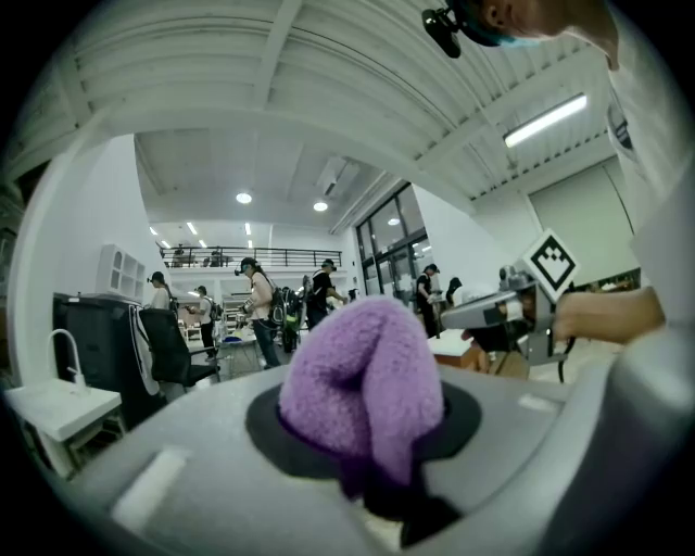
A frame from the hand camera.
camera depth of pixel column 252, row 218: 5.9 meters.
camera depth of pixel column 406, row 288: 5.3 meters.
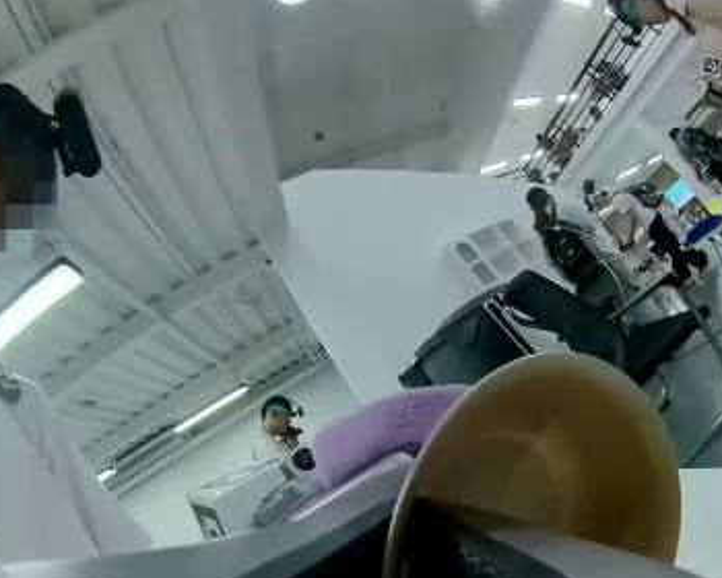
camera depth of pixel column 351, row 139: 6.0 meters.
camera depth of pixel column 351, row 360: 1.8 meters.
